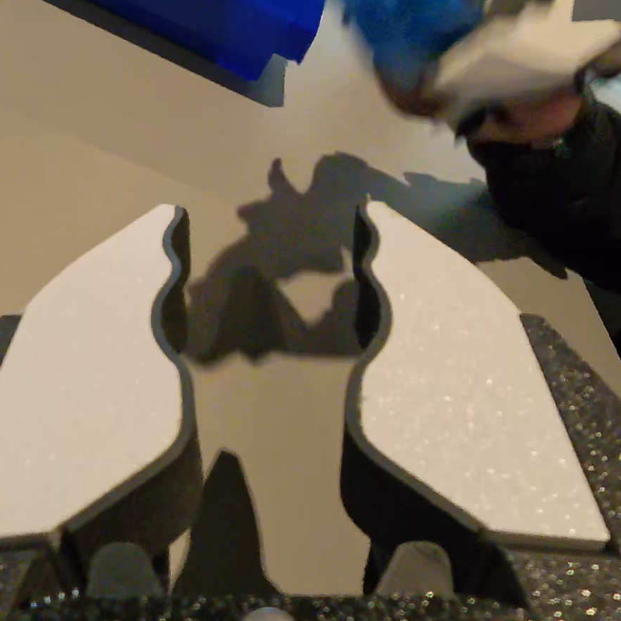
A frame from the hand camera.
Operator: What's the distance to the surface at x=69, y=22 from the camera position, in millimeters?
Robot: about 302 mm
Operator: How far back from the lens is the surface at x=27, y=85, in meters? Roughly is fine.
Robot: about 0.25 m
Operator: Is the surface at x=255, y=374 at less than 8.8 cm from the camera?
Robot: no
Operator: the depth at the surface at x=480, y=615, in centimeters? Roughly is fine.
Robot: about 6 cm
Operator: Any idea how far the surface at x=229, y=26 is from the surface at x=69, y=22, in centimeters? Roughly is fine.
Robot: about 9 cm
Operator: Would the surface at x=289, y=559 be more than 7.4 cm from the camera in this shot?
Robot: yes
